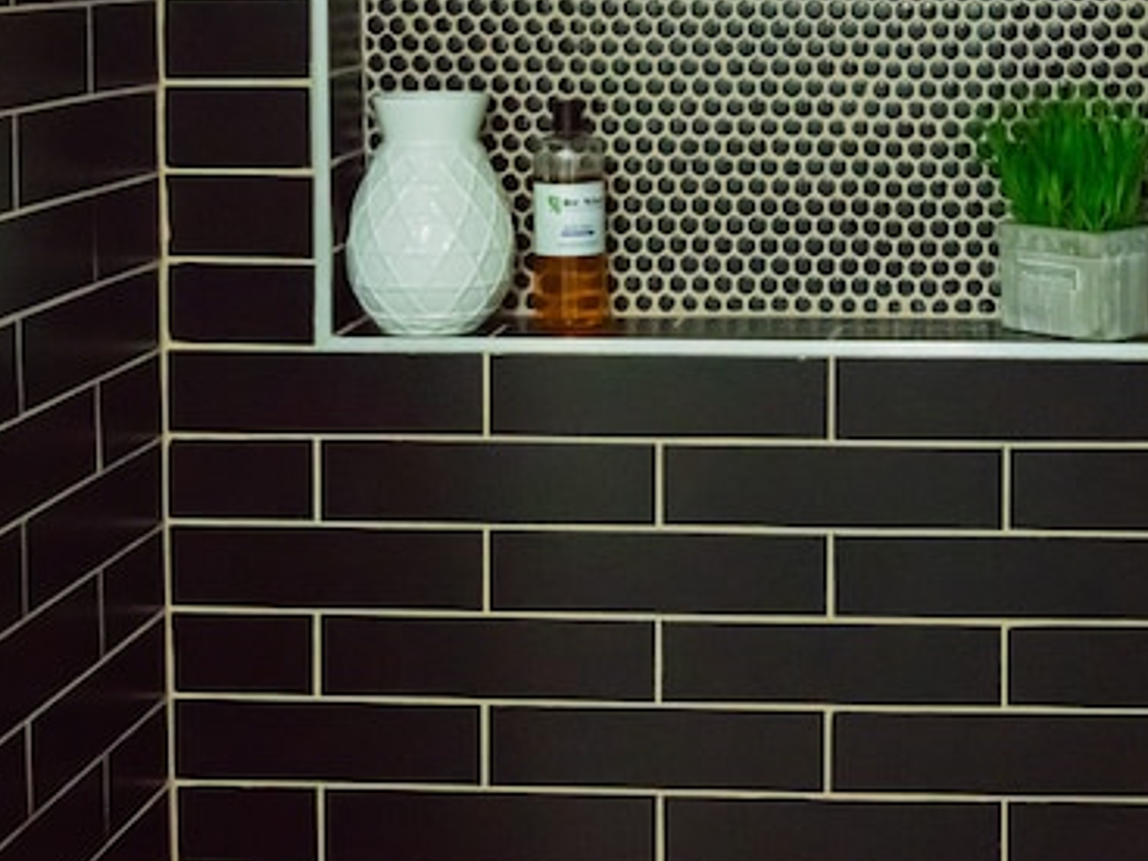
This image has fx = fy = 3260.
(1) Hey, how wide's the green artificial grass plant located at (1071, 160)? Give it in cm. Roughly is fine.
Solution: roughly 14 centimetres
(2) the potted plant located at (1074, 216), width
Give it in cm. Roughly is fine.
Solution: 12 centimetres, roughly.
(3) From the green artificial grass plant located at (1071, 160), how far is the potted plant located at (1074, 216)? Give it in cm. Roughly is fine.
Solution: roughly 5 centimetres
(4) I need the length of the potted plant located at (1074, 216). Give it in cm. Roughly is fine.
Solution: It's about 21 centimetres long.
(5) Set the gripper width for the textured white vase located at (428, 219): how wide is it? Give it in cm. Roughly is fine.
Solution: Just about 13 centimetres.
(6) How long is the textured white vase located at (428, 219) in reality? Give it in cm. Roughly is fine.
Solution: Best guess, 20 centimetres.
